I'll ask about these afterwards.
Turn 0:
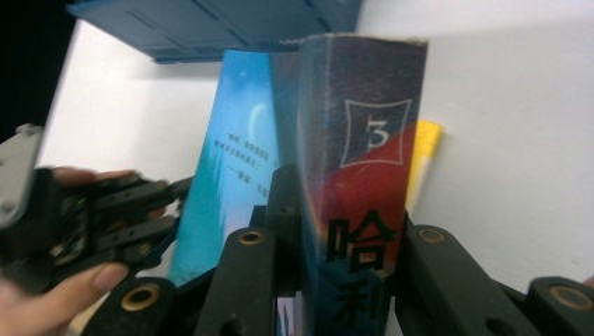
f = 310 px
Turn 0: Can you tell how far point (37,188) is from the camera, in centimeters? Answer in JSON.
{"answer_cm": 17.3}
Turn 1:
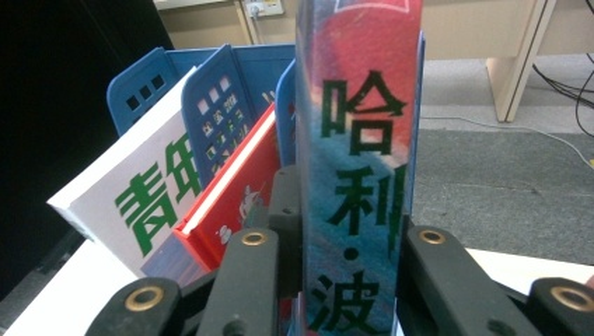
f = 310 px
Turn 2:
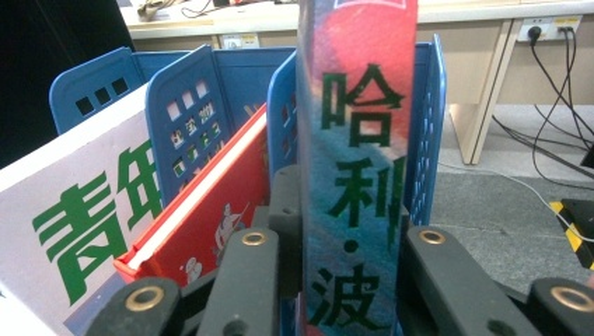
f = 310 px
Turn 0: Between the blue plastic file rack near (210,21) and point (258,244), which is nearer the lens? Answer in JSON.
{"answer": "point (258,244)"}
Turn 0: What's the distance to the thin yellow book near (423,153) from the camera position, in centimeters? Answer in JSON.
{"answer_cm": 17.4}
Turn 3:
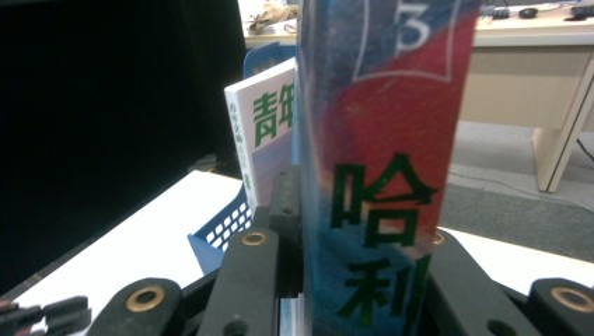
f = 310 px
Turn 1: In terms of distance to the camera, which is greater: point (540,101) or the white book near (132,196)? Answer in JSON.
{"answer": "point (540,101)"}
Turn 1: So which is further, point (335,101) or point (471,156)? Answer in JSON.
{"answer": "point (471,156)"}
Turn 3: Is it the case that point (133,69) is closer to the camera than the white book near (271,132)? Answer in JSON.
{"answer": false}
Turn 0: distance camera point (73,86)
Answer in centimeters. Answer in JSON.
{"answer_cm": 46.8}
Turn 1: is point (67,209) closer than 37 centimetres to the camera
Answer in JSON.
{"answer": true}
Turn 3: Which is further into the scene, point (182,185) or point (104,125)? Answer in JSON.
{"answer": "point (104,125)"}
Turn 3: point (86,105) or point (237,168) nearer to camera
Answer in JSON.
{"answer": "point (86,105)"}
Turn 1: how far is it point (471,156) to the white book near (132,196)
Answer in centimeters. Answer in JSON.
{"answer_cm": 142.7}
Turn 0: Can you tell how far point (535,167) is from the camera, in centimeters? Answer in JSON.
{"answer_cm": 15.8}
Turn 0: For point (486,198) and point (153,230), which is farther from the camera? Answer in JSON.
{"answer": "point (153,230)"}
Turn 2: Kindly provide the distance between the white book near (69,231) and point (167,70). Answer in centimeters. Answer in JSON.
{"answer_cm": 10.9}
